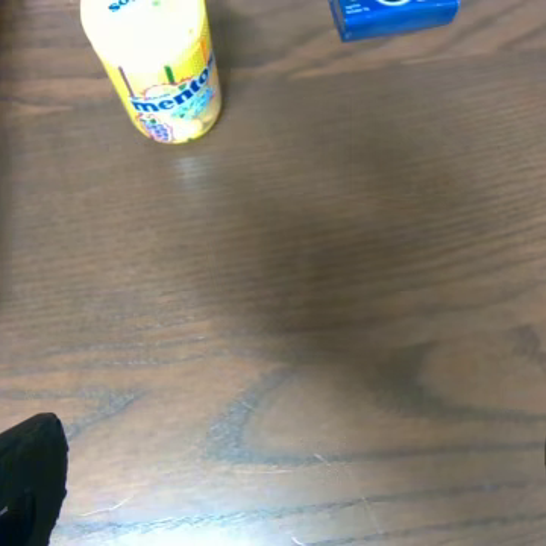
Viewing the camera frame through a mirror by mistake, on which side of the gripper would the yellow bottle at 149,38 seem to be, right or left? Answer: Right
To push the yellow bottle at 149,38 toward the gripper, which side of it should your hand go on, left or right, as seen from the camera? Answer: Left
